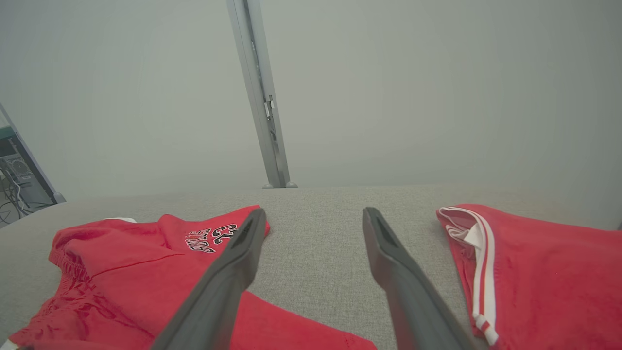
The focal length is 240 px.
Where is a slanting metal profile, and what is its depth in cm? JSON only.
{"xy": [249, 32], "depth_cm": 59.7}
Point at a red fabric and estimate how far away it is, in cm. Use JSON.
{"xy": [132, 265], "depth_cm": 21.9}
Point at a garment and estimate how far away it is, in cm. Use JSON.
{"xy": [538, 266], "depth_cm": 18.3}
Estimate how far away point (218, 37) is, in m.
0.601
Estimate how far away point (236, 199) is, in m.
0.423
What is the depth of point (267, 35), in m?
0.590
